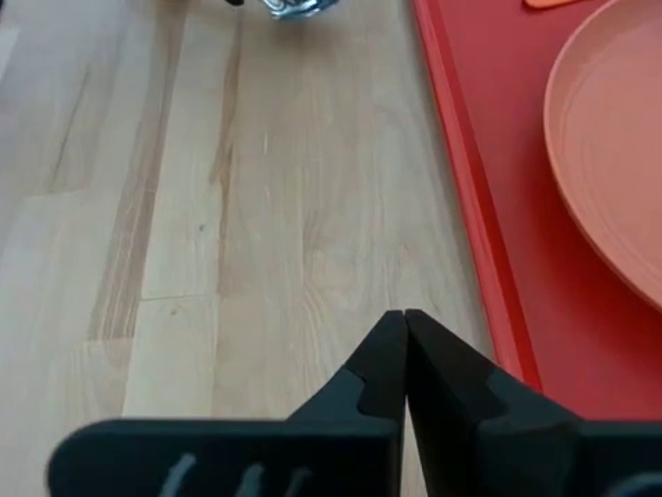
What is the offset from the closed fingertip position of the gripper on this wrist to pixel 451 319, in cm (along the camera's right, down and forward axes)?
(4.4, 1.7, 11.5)

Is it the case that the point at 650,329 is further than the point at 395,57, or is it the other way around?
the point at 395,57

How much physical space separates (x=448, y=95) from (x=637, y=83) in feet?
0.356

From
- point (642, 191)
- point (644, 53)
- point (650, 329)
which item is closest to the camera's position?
point (650, 329)

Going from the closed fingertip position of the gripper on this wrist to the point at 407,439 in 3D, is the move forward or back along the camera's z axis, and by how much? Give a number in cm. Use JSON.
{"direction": "forward", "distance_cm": 9.4}

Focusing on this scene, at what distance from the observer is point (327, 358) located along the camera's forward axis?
0.225 metres

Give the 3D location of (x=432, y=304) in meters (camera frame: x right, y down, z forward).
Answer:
(0.052, 0.028, 0.228)

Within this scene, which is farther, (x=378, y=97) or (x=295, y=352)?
(x=378, y=97)

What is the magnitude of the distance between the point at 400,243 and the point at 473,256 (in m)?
0.041

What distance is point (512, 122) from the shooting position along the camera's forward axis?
0.265 metres

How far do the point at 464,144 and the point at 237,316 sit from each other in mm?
157

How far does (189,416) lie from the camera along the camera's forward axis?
224 mm

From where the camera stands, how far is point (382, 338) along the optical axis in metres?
0.087

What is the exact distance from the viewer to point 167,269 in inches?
10.24

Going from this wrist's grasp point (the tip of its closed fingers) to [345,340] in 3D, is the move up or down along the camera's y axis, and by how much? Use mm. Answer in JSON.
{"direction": "down", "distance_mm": 28}

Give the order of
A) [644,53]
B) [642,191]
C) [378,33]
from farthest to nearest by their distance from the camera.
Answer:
[378,33]
[644,53]
[642,191]

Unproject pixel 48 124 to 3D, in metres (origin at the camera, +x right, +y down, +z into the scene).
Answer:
(-0.196, -0.086, 0.324)

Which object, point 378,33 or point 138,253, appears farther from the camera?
point 378,33

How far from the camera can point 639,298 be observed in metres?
0.209

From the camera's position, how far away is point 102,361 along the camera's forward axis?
24.3 cm

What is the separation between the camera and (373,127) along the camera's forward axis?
282 mm

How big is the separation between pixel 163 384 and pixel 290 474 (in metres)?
0.217

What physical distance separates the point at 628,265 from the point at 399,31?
0.706ft

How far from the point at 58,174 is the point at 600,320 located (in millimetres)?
332

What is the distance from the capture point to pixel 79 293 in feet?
0.861

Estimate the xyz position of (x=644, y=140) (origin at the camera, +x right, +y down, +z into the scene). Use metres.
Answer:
(0.173, -0.060, 0.237)

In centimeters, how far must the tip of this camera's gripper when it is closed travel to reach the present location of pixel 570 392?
13.5
